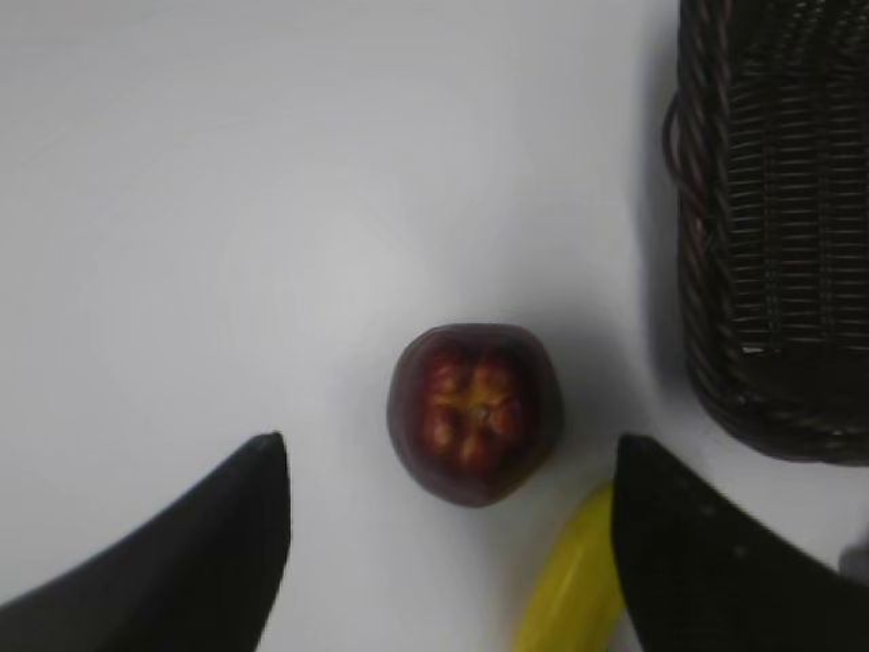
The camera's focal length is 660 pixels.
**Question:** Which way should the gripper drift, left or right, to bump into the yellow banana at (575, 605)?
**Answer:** right

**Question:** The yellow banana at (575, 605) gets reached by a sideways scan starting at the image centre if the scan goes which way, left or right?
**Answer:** right

